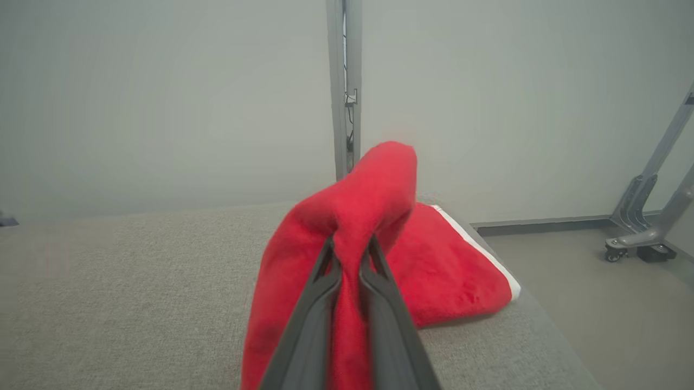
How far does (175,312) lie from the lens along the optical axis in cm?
27.6

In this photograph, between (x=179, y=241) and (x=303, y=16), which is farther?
(x=303, y=16)

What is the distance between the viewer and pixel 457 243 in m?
0.315

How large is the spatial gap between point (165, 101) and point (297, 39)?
0.333 metres

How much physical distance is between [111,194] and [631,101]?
1469 mm

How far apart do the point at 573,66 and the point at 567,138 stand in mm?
204

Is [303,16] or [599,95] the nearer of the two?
[303,16]

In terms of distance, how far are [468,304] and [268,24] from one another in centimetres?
64.4

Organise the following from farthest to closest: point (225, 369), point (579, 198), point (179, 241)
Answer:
point (579, 198)
point (179, 241)
point (225, 369)

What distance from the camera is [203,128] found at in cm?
64.1

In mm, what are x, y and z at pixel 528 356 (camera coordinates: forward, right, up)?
(235, 163, -124)

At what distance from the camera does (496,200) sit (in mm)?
861

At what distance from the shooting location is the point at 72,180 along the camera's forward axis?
0.663 m

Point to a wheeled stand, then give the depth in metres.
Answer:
[648,235], 0.866 metres

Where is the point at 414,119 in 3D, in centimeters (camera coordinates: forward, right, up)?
(69.1, 17.5, 25.4)

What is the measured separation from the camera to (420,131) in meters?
0.710

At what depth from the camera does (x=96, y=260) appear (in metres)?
0.360

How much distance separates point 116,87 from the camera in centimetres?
57.6
